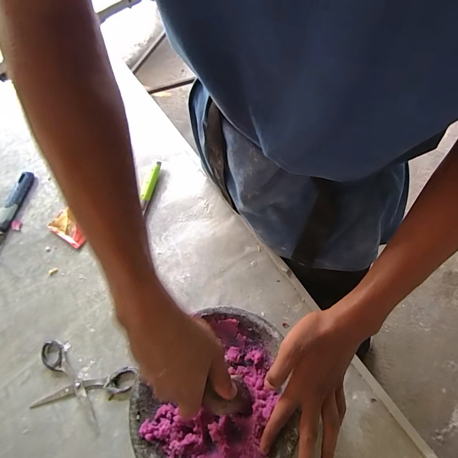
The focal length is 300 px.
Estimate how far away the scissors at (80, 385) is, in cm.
41.3
